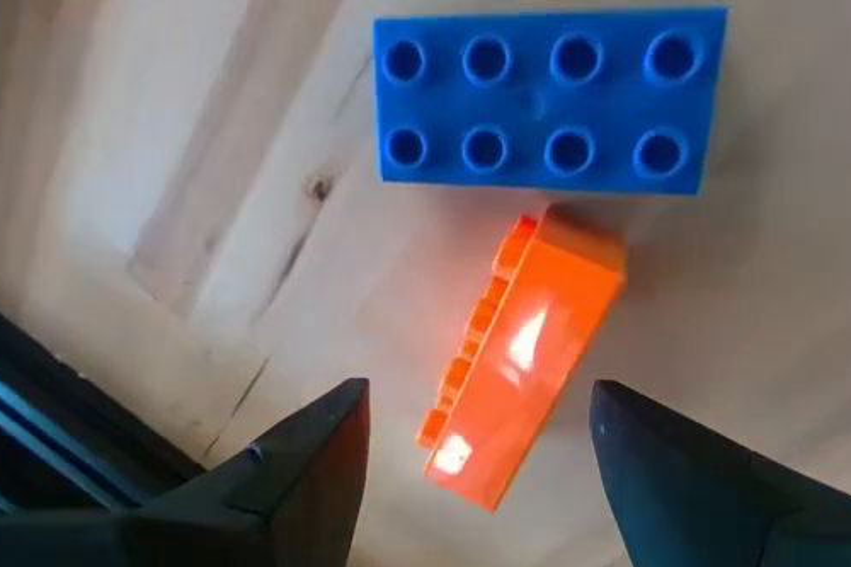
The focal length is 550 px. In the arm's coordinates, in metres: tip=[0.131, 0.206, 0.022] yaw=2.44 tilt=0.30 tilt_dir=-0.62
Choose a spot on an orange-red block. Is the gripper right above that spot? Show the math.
Orange-red block: at (521, 368)
Spot straight below the gripper: (505, 376)
Offset right in the picture ≈ 0.003 m
Offset up in the picture ≈ 0.003 m
Picture right, in the arm's axes = (cos(yaw), sin(yaw)) = (cos(2.44), sin(2.44)) = (-0.764, 0.645)
Picture up, in the arm's axes = (-sin(yaw), cos(yaw)) = (-0.645, -0.764)
Move = offset right × picture right + offset up × picture up = 0.003 × (-0.764, 0.645) + 0.003 × (-0.645, -0.764) = (-0.004, 0.000) m
New position = tip + move = (0.131, 0.206) + (-0.004, 0.000) = (0.127, 0.206) m
Distance to move = √((-0.004)² + 0.000²) = 0.004 m
Lined up (within 0.02 m)? 0.004 < 0.02, so yes
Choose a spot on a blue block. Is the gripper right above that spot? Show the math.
Blue block: at (550, 99)
Spot straight below the gripper: (505, 376)
Offset right in the picture ≈ 0.005 m
Offset up in the picture ≈ 0.057 m
Picture right, in the arm's axes = (cos(yaw), sin(yaw)) = (cos(2.44), sin(2.44)) = (-0.764, 0.645)
Picture up, in the arm's axes = (-sin(yaw), cos(yaw)) = (-0.645, -0.764)
Move = offset right × picture right + offset up × picture up = 0.005 × (-0.764, 0.645) + 0.057 × (-0.645, -0.764) = (-0.041, -0.040) m
New position = tip + move = (0.131, 0.206) + (-0.041, -0.040) = (0.090, 0.166) m
Distance to move = √((-0.041)² + (-0.040)²) = 0.057 m
Lined up (within 0.02 m)? 0.057 ≥ 0.02, so no
